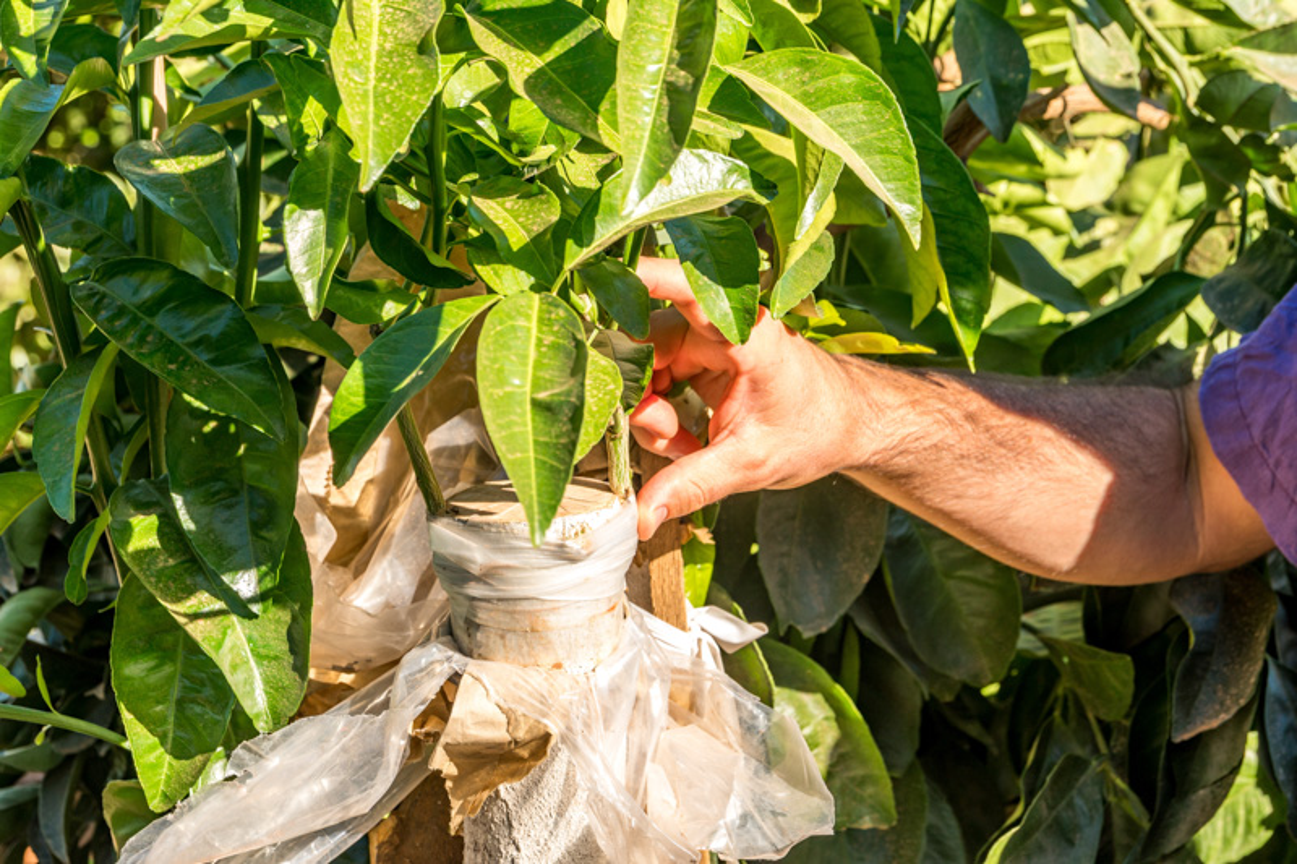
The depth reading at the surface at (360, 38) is 76.6 cm.
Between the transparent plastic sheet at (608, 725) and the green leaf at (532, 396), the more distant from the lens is the transparent plastic sheet.
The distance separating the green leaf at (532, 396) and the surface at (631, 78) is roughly 15.2 cm.
